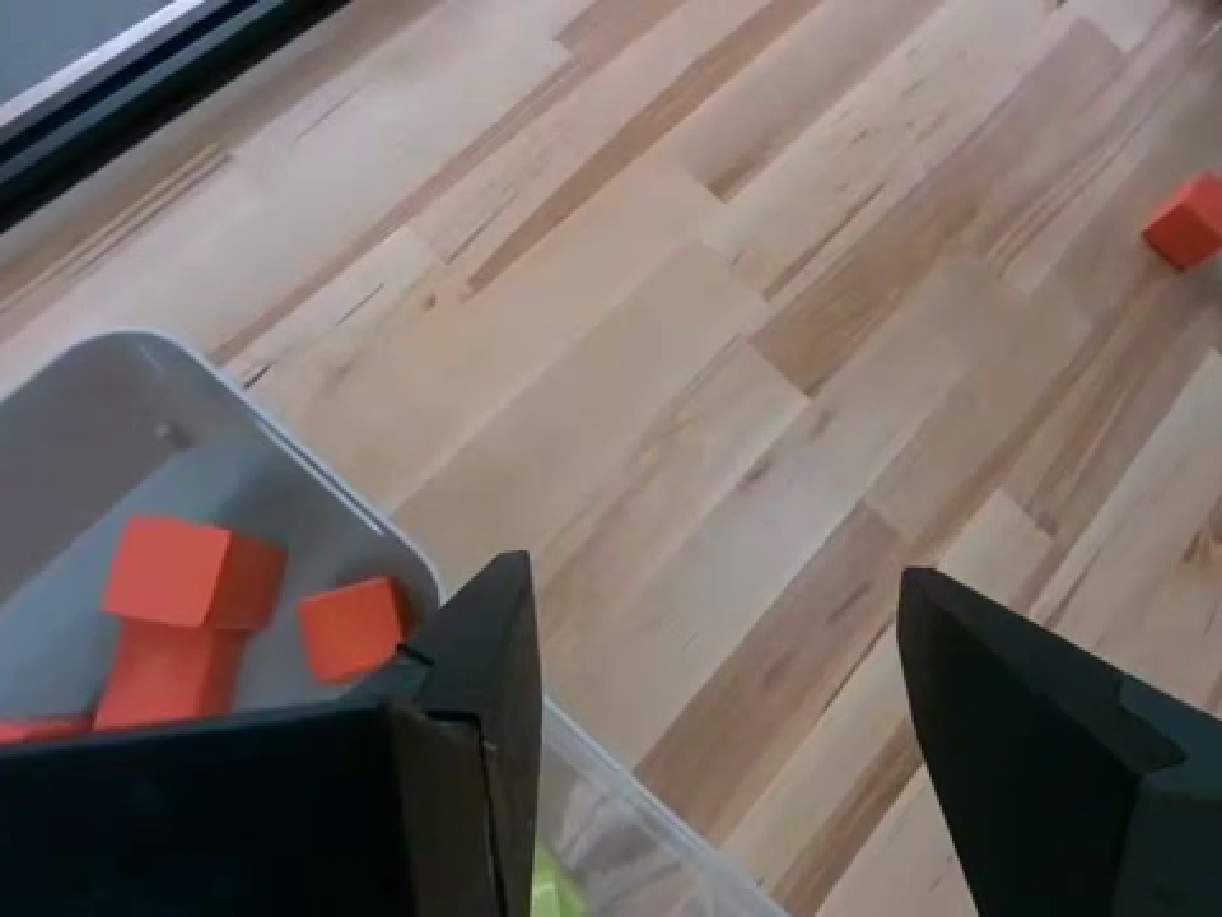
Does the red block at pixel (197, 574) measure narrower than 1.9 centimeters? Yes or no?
No.
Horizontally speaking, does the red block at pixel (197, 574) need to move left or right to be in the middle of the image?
right
